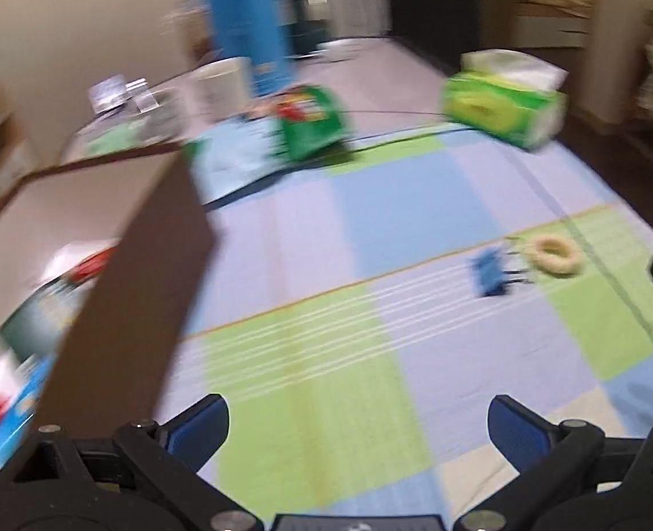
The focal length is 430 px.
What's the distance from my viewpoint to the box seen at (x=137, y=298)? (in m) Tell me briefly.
The box seen at (x=137, y=298) is at a depth of 0.30 m.
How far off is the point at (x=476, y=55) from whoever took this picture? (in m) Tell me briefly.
From the lens, the point at (x=476, y=55) is about 0.50 m away.
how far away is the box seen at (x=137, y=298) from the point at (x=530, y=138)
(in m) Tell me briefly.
The straight-line distance between the point at (x=530, y=138) and the box seen at (x=137, y=298) is 0.46 m.
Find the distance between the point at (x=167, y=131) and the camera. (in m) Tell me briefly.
The distance from the camera to the point at (x=167, y=131) is 0.64 m.
